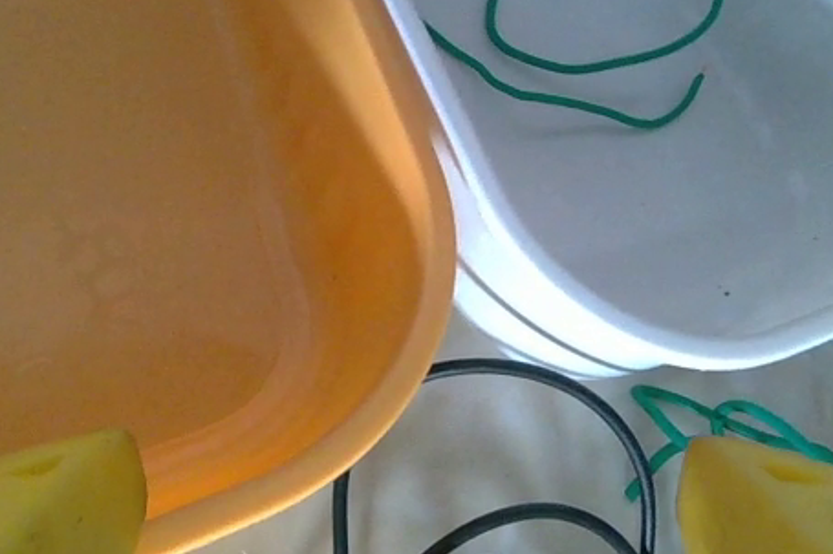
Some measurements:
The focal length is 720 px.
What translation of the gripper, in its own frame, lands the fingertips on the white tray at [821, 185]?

Move 135 mm to the right, 24 mm down and 147 mm forward.

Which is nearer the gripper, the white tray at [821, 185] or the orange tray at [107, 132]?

The nearer one: the orange tray.

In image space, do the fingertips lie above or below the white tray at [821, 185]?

In the photo, the fingertips are below the white tray at [821, 185].

